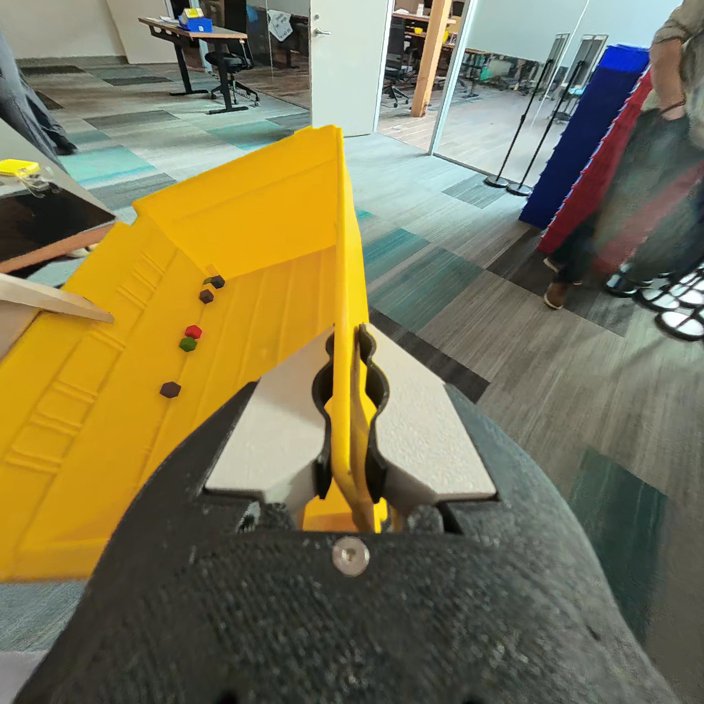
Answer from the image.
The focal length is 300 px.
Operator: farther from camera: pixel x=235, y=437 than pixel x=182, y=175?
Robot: Nope.
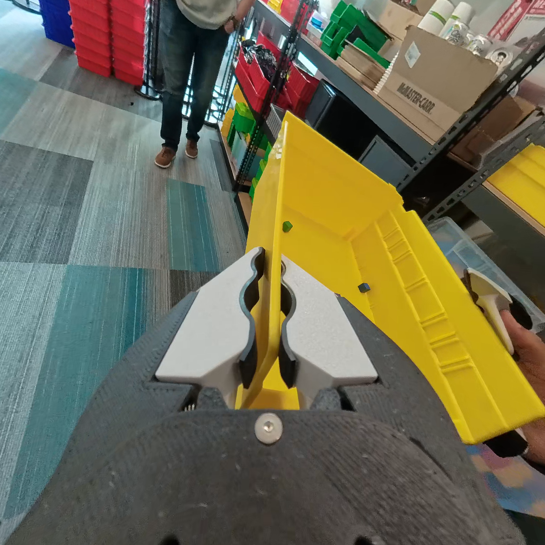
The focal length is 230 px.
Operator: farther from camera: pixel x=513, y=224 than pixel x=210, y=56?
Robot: Nope.
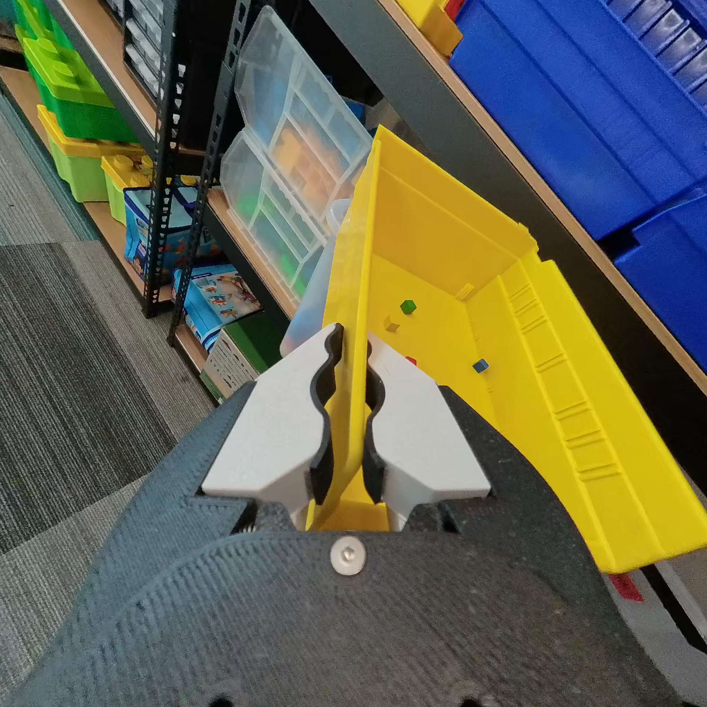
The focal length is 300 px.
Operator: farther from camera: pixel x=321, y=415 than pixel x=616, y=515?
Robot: Nope.
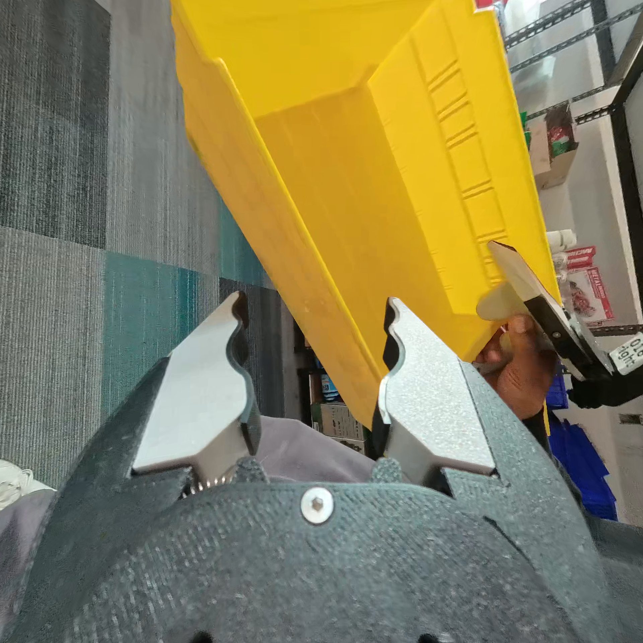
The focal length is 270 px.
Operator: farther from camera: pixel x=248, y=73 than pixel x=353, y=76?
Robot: Nope.
